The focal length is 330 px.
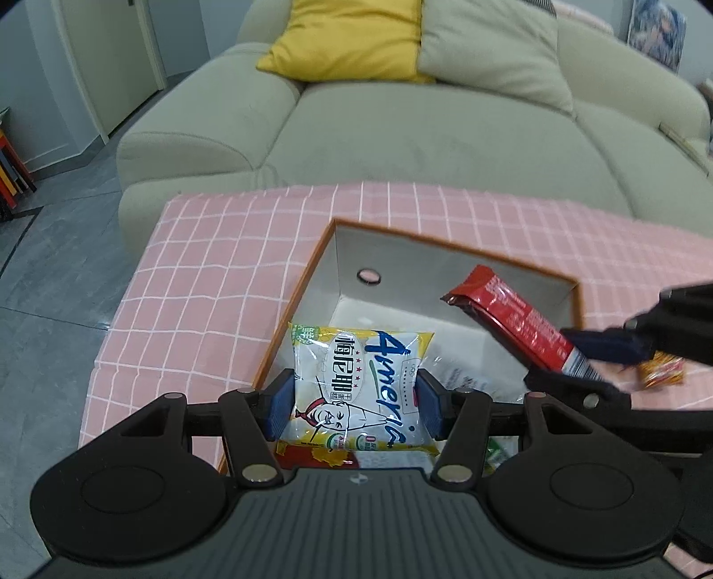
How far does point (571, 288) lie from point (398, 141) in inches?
16.13

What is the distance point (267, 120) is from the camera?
0.575 m

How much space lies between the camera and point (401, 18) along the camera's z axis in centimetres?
61.7

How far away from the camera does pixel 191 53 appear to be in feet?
5.737

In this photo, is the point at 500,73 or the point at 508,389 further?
the point at 500,73

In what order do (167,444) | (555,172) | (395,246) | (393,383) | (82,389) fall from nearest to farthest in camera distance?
(167,444)
(393,383)
(395,246)
(555,172)
(82,389)

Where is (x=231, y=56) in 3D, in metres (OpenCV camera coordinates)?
(-0.341, -0.654, 0.674)

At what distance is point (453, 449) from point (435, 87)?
0.792 m

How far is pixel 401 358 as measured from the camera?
14.9 centimetres

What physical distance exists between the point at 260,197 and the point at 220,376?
0.892 ft

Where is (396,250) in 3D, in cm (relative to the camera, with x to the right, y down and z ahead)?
(3.2, -4.0, 27.5)

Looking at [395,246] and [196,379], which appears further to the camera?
[196,379]

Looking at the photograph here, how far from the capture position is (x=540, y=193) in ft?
1.553

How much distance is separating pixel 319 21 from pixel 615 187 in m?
0.802

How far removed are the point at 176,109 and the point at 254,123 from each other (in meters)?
0.173

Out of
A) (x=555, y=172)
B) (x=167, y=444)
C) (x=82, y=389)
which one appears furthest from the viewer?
(x=82, y=389)

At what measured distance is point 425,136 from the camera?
0.535 meters

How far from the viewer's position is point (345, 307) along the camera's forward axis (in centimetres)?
34.7

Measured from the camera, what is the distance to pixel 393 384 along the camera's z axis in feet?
0.468

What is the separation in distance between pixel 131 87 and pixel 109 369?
241.8 cm

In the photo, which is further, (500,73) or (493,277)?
(500,73)

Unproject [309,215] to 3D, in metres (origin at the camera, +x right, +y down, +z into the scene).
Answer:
(-0.063, -0.108, 0.422)

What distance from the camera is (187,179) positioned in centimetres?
51.4
